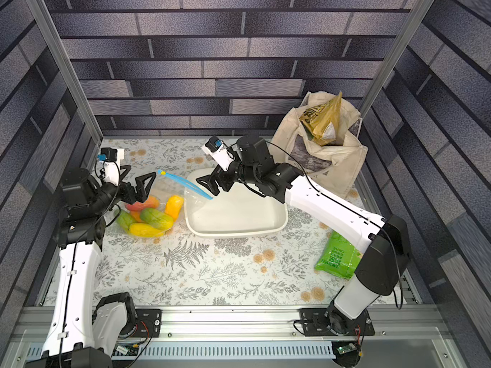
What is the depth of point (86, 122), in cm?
117.0
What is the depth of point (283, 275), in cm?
84.6
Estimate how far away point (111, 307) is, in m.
0.628
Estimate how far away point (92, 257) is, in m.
0.493
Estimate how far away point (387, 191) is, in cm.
99.3
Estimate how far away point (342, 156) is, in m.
0.877
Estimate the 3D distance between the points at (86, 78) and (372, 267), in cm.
109.0
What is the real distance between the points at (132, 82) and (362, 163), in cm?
91.7
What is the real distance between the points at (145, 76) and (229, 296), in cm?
84.6
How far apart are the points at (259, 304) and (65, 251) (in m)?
0.583
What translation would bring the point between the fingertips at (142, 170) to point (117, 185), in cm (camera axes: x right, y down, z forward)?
-3.9, 3.3, -9.1
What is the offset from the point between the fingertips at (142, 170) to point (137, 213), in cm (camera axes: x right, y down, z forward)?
-6.1, 15.6, 16.5
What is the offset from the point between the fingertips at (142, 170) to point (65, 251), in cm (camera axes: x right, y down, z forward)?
-8.2, 14.4, -24.6
